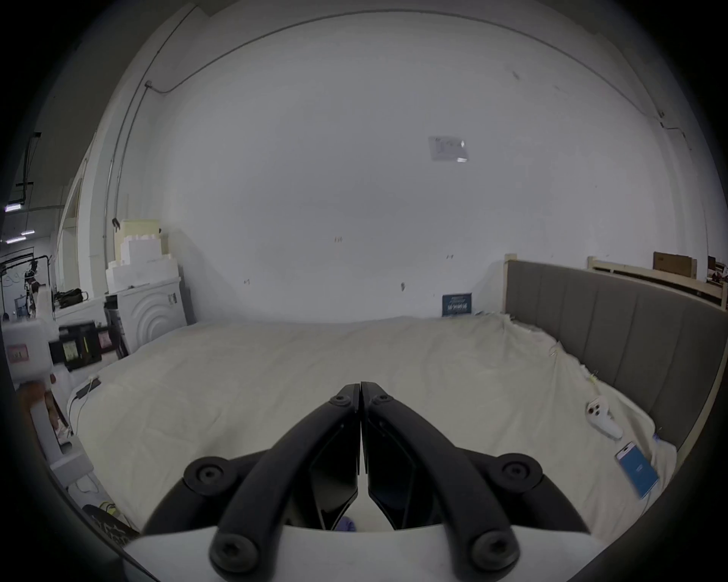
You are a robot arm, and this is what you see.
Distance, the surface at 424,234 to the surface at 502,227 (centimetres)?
48
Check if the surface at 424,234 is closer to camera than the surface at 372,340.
no
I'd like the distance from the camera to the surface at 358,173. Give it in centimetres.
109
